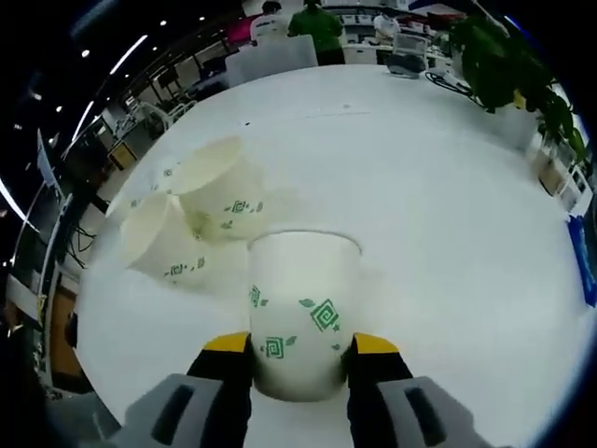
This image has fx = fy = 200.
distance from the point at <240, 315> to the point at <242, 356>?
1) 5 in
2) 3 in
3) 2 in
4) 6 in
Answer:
2
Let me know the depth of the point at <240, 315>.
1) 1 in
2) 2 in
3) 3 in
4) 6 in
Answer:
4
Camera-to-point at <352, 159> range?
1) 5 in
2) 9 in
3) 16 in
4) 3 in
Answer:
2
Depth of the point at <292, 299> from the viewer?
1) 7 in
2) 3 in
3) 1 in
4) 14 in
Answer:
2
